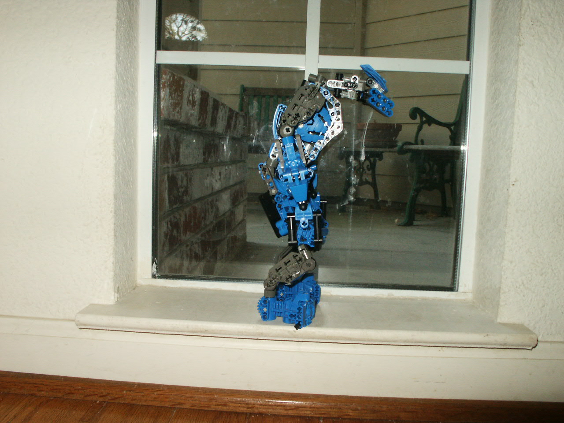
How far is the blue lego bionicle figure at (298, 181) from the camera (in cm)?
62.8
